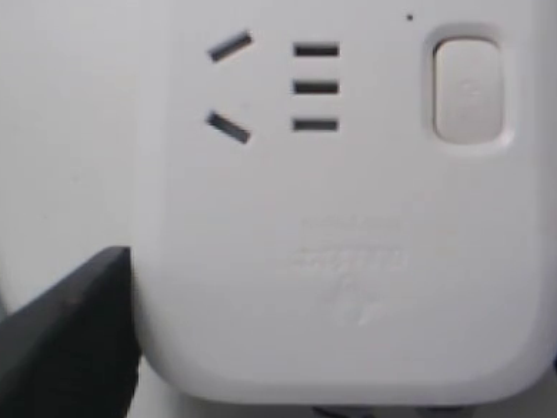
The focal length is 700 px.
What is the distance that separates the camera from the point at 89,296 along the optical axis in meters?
0.10

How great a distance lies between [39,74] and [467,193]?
0.09 m

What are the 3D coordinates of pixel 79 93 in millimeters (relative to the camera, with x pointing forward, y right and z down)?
(145, -40, -24)

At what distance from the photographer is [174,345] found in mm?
113

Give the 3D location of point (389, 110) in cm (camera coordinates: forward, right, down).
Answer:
(11.1, 1.8, -1.6)

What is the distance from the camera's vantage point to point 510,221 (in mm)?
108

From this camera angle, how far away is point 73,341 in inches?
3.89

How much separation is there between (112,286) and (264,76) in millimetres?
40

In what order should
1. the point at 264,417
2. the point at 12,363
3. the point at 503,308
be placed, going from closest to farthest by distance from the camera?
the point at 12,363, the point at 503,308, the point at 264,417

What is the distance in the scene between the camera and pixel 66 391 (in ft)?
0.32

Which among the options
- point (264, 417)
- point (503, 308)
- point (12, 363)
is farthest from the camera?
point (264, 417)

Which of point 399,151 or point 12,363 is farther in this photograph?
point 399,151

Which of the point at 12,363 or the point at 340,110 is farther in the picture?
the point at 340,110

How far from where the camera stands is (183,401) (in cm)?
14.2

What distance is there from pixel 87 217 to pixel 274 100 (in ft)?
0.17

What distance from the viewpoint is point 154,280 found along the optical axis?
0.11 m

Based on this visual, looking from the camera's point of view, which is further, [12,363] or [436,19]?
[436,19]

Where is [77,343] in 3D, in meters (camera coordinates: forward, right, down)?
(0.100, -0.027, 0.018)

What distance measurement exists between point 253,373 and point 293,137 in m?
0.04

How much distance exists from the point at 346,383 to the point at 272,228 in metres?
0.03

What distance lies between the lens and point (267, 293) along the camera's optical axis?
111 millimetres

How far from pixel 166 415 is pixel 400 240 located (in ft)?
0.20

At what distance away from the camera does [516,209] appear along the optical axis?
0.355 feet
